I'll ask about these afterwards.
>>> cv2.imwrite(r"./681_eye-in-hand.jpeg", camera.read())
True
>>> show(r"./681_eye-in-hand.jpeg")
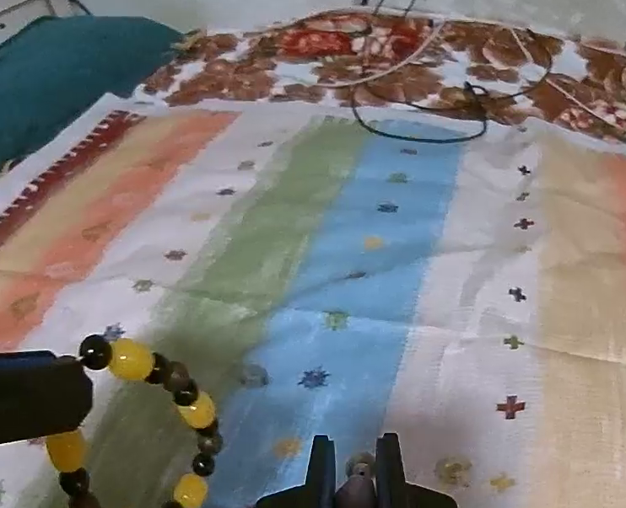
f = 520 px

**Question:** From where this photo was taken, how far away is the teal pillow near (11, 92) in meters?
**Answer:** 0.756 meters

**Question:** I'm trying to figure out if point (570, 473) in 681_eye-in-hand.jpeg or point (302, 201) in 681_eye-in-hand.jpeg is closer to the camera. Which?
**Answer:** point (570, 473) in 681_eye-in-hand.jpeg

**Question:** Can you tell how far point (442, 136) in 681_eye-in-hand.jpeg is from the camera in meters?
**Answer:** 0.658 meters

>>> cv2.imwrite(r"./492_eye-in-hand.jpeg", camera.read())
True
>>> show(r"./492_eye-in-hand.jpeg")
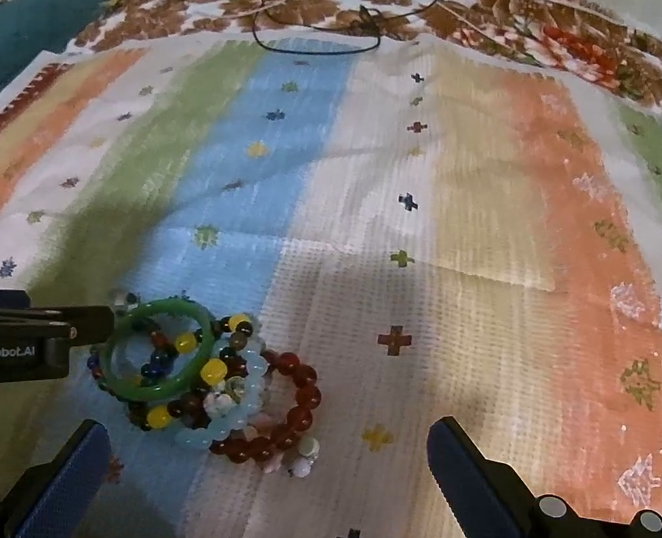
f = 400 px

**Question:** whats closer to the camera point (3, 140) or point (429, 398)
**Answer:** point (429, 398)

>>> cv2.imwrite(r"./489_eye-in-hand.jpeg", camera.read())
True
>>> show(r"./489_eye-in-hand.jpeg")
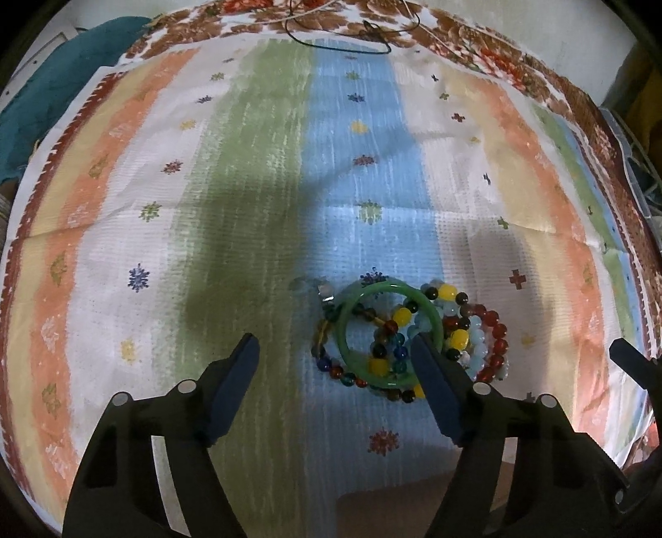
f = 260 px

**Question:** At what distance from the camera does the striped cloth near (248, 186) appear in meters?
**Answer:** 0.197 meters

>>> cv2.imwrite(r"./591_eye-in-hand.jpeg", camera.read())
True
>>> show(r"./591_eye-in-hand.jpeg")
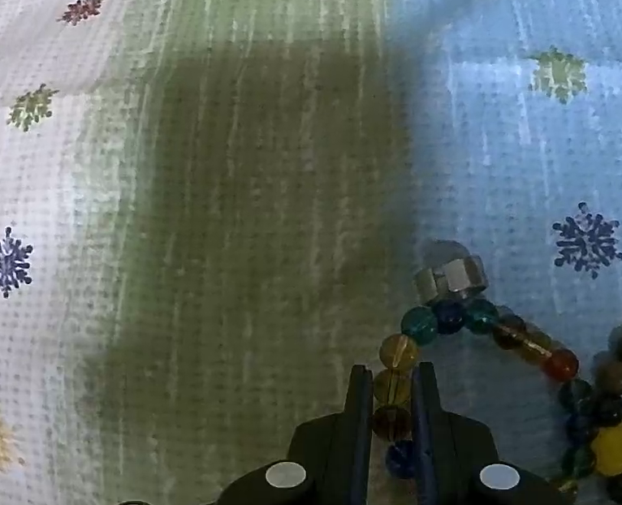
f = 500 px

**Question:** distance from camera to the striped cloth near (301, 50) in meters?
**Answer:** 0.161 meters

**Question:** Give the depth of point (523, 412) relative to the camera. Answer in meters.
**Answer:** 0.119 meters

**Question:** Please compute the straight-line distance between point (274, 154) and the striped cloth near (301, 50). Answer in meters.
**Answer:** 0.041 meters

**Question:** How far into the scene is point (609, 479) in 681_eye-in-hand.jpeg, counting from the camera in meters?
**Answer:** 0.267 meters

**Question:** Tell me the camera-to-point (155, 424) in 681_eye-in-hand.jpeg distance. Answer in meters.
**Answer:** 0.346 meters

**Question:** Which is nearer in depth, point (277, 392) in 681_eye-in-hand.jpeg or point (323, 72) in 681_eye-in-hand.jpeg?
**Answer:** point (277, 392) in 681_eye-in-hand.jpeg

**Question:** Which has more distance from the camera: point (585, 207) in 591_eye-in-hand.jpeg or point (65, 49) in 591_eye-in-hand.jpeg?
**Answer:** point (65, 49) in 591_eye-in-hand.jpeg

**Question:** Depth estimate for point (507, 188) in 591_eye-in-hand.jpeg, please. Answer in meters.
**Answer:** 0.138 meters

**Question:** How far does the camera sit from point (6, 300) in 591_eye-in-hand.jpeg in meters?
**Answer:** 0.144 meters

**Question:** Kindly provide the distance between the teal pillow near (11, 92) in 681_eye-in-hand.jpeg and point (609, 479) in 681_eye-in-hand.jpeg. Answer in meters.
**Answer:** 0.962 meters

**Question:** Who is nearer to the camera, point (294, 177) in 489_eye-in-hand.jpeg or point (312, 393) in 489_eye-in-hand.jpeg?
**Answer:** point (312, 393) in 489_eye-in-hand.jpeg

